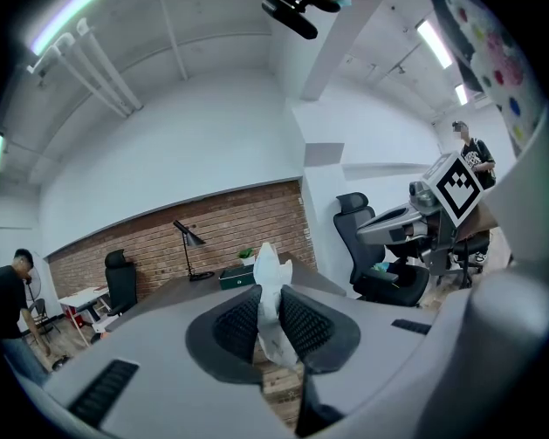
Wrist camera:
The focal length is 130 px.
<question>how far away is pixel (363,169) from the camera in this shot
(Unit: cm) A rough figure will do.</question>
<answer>Approx. 146 cm.</answer>
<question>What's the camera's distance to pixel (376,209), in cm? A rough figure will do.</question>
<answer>Approx. 147 cm.</answer>
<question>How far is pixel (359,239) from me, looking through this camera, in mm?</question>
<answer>Approx. 187 mm.</answer>
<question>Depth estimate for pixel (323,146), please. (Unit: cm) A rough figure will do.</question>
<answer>Approx. 102 cm.</answer>
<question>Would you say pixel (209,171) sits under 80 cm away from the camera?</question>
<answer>No.</answer>
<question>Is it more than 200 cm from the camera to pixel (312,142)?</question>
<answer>No.</answer>
